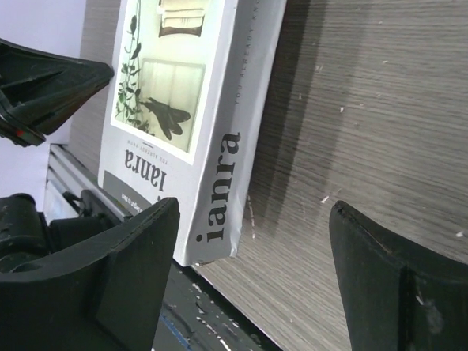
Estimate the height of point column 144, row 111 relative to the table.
6.7cm
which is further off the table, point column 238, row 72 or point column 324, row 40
point column 238, row 72
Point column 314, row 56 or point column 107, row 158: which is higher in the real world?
point column 107, row 158
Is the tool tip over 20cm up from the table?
no
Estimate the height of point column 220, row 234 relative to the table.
5.1cm
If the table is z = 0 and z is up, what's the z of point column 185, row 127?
6.9cm
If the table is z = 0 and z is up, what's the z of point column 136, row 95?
6.7cm
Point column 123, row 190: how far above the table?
6.7cm
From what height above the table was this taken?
18.7cm
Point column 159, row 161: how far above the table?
6.8cm
